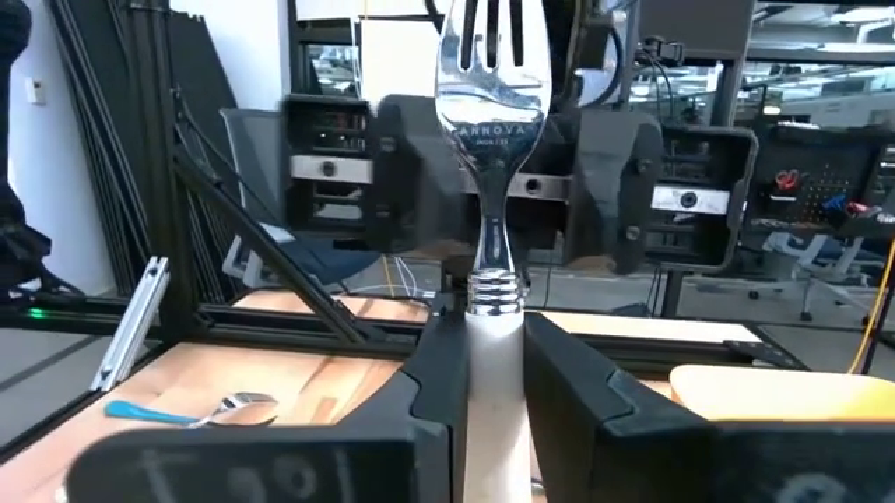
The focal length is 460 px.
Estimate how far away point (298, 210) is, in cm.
18.7
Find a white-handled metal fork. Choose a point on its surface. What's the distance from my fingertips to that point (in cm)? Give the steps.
Where the fingertips would meet: at (499, 330), depth ≈ 10.9 cm
White-handled metal fork: at (492, 85), depth ≈ 10.0 cm
Ahead = object depth − fingertip depth = 10.0 − 10.9 = -0.9 cm
Right of the fingertips ≈ -0.2 cm
Down from the fingertips ≈ -5.5 cm
Straight-line distance = √(ahead² + right² + down²) = √((-0.9)² + (-0.2)² + (-5.5)²) = 5.6 cm
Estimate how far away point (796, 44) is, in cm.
323.2
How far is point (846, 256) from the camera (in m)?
2.802
